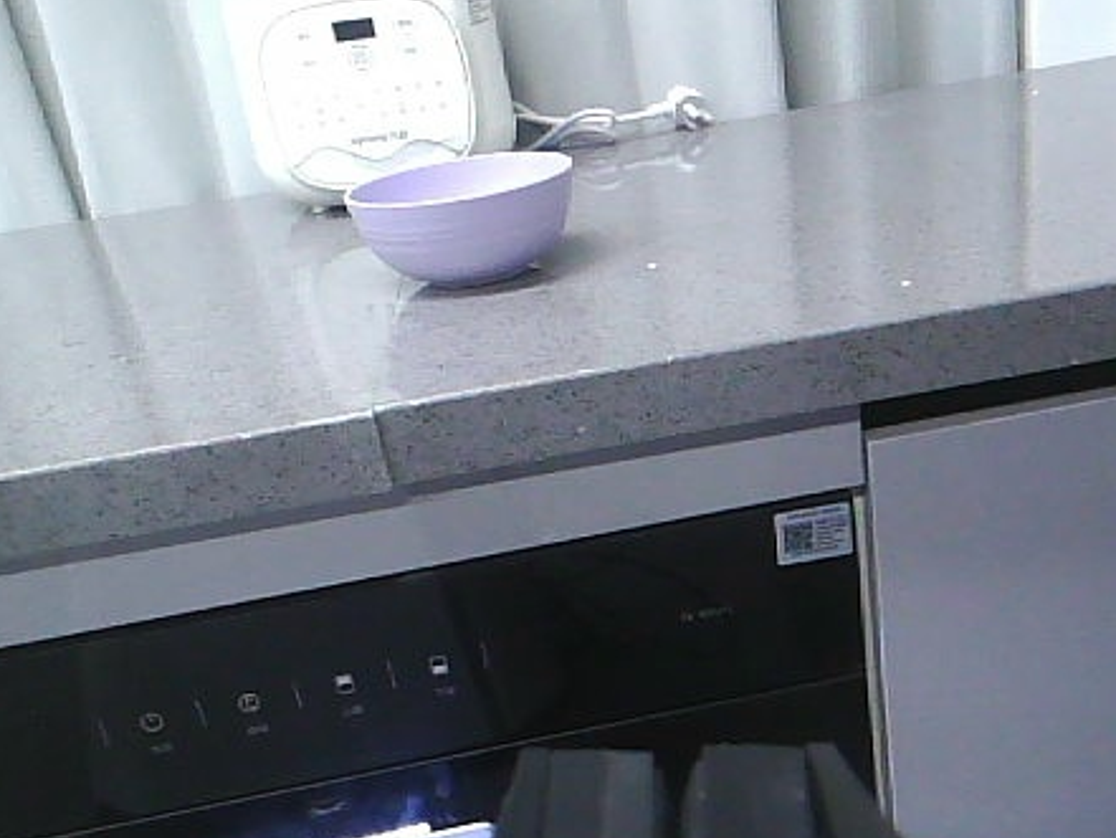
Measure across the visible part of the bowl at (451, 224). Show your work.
Real size: about 11.8 cm
Edge pixels: (364, 239), (568, 204)
Apparent size = sqrt((568 - 364)^2 + (239 - 204)^2) = 207 px
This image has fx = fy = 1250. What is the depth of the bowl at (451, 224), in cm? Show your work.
Depth = focal length * real size / apparent size = 1250 * 11.8 / 207 = 71.3 cm
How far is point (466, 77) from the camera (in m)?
0.945
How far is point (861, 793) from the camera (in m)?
0.104
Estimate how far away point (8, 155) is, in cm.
109.8
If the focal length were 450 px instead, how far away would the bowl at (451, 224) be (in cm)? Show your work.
Depth = focal length * real size / apparent size = 450 * 11.8 / 207 = 25.7 cm
